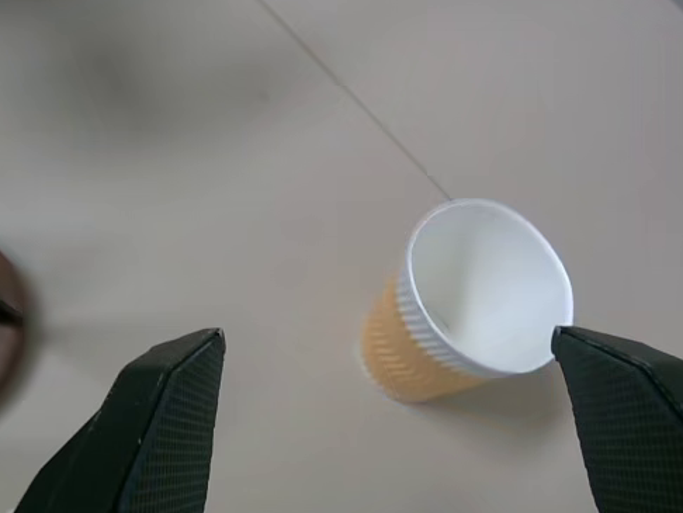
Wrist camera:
please estimate depth for the spot at pixel (x=314, y=345)
(Unit: mm) Digits only.
Answer: 281
please estimate depth for the spot at pixel (x=203, y=444)
(Unit: mm) Digits only.
Answer: 87
please estimate depth for the spot at pixel (x=49, y=283)
(Unit: mm) Digits only.
Answer: 252
